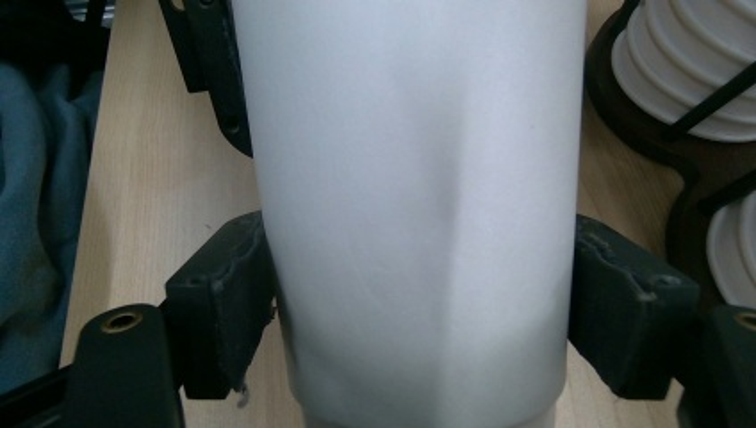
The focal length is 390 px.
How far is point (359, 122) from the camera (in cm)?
5.9
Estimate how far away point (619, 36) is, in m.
0.193
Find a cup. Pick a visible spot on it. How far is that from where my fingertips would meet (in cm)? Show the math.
Where the fingertips would meet: pixel (407, 236), depth ≈ 11.2 cm
Cup: pixel (410, 179), depth ≈ 6.0 cm
Forward = object depth - fingertip depth = 6.0 - 11.2 = -5.2 cm
Right of the fingertips ≈ -0.4 cm
Down from the fingertips ≈ -1.2 cm
Distance = sqrt(forward^2 + right^2 + down^2) = sqrt((-5.2)^2 + (-0.4)^2 + (-1.2)^2) = 5.4 cm
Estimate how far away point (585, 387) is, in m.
0.155
